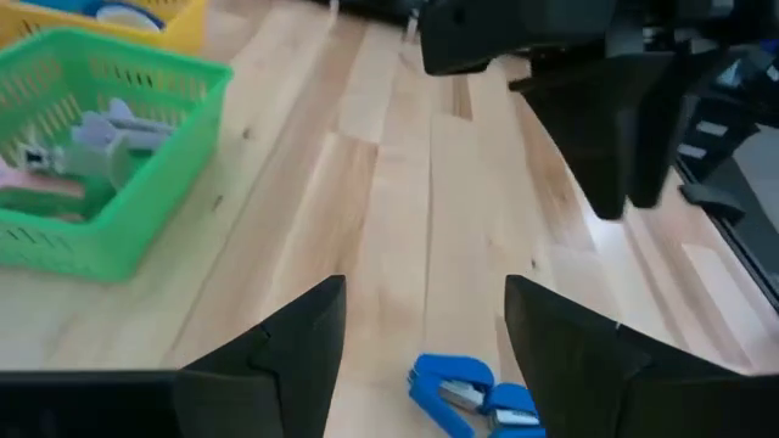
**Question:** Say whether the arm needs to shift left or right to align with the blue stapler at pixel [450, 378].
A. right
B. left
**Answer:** A

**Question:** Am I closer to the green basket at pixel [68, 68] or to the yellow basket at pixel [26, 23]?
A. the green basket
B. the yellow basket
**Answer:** A

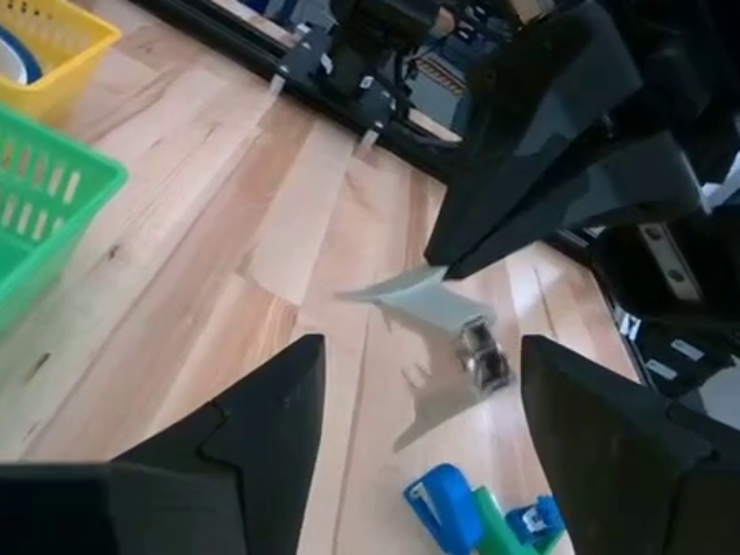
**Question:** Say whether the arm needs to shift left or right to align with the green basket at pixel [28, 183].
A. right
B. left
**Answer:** B

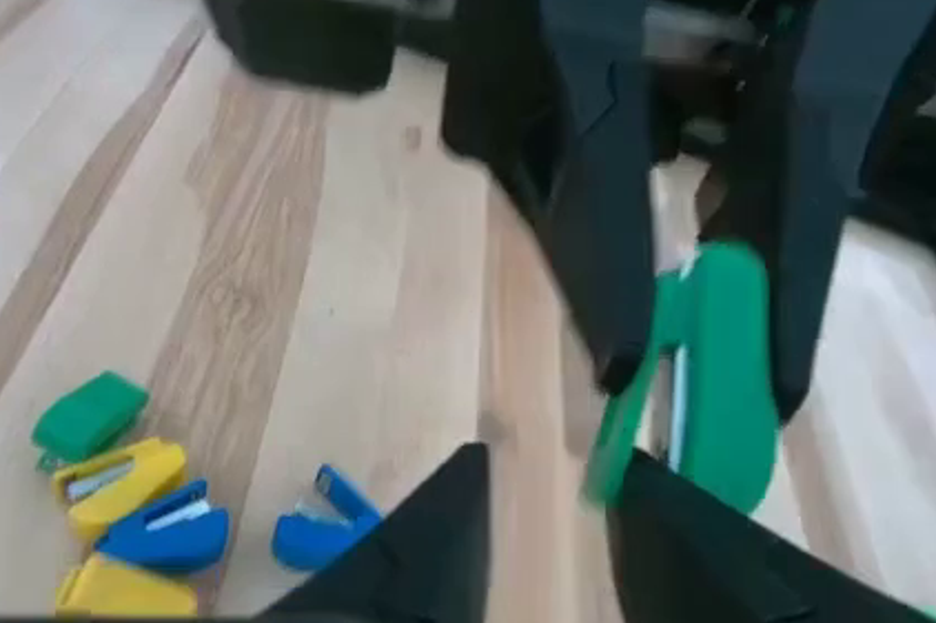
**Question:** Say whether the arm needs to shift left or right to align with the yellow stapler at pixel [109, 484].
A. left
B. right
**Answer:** A

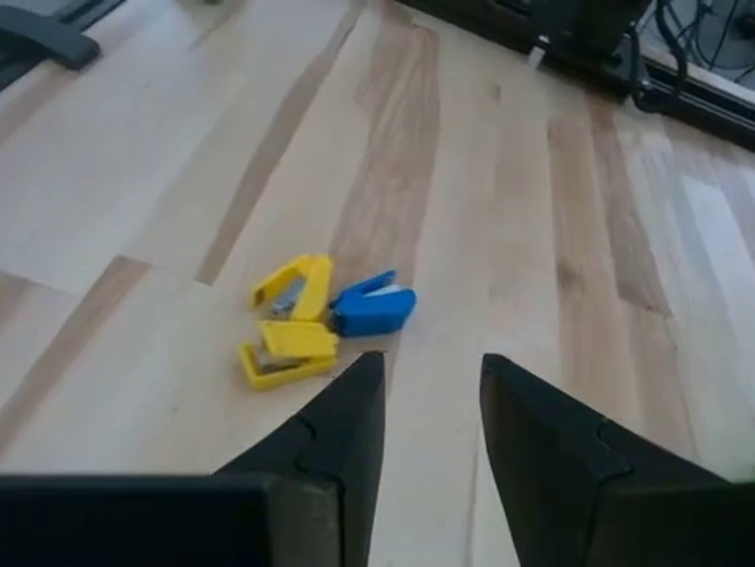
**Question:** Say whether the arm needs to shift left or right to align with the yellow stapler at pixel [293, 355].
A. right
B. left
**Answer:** B

